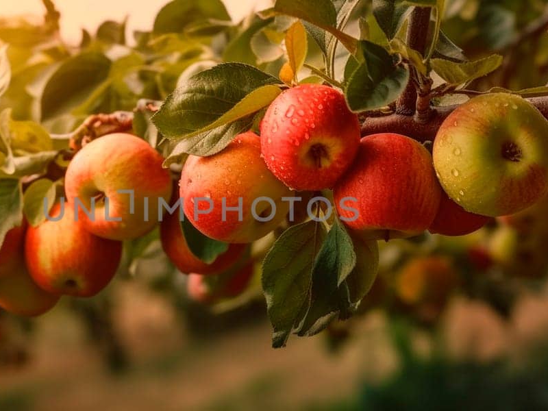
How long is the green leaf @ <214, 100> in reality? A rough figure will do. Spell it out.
eight centimetres

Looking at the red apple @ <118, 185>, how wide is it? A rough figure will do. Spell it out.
seven centimetres

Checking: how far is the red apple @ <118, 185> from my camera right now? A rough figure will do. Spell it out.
sixty-three centimetres

